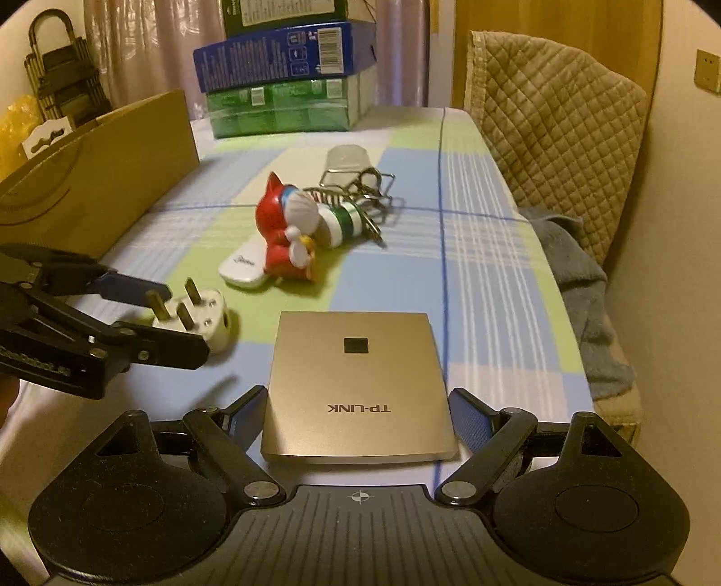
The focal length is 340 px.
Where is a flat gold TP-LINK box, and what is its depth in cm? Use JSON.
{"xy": [358, 365], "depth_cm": 15.0}
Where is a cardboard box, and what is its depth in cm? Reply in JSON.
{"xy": [90, 180], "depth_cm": 24.9}
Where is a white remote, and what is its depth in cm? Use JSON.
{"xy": [241, 266], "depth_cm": 23.6}
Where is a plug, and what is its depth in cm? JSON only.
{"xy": [203, 318], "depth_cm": 18.7}
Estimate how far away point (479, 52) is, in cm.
45.9
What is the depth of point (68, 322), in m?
0.10
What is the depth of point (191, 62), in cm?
118.1
